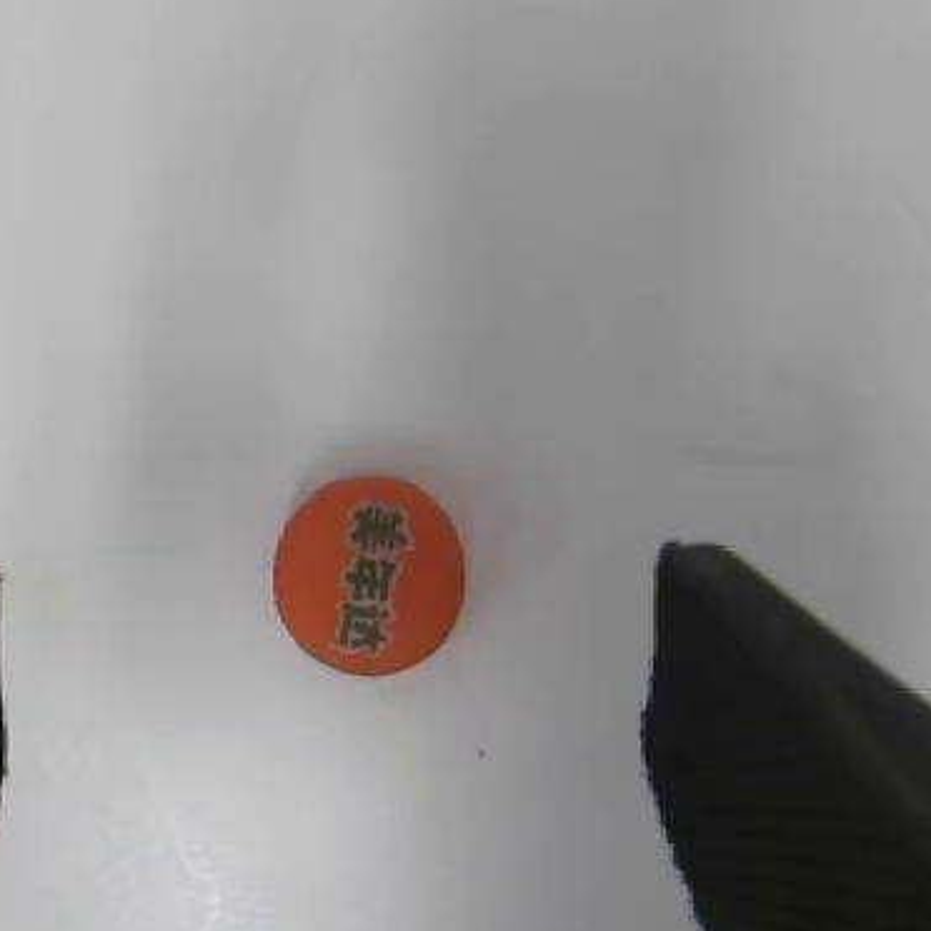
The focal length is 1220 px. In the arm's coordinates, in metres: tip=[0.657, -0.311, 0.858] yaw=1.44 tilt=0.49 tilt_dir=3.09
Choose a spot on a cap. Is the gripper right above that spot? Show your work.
Cap: pixel (374, 571)
Where the gripper would land: (338, 601)
Gap right in the image ~ 0.005 m
Gap up in the image ~ 0.004 m
Image right, in the arm's axes = (cos(yaw), sin(yaw)) = (cos(1.44), sin(1.44)) = (0.130, 0.991)
Image up, in the arm's axes = (-sin(yaw), cos(yaw)) = (-0.991, 0.130)
Move = gap right * image right + gap up * image up = 0.005 * (0.130, 0.991) + 0.004 * (-0.991, 0.130) = (-0.003, 0.005) m
Goal = tip + move = (0.657, -0.311) + (-0.003, 0.005) = (0.654, -0.306) m
Distance to move = sqrt((-0.003)**2 + 0.005**2) = 0.006 m
Lined up (within 0.02 m)? 0.006 < 0.02, so yes
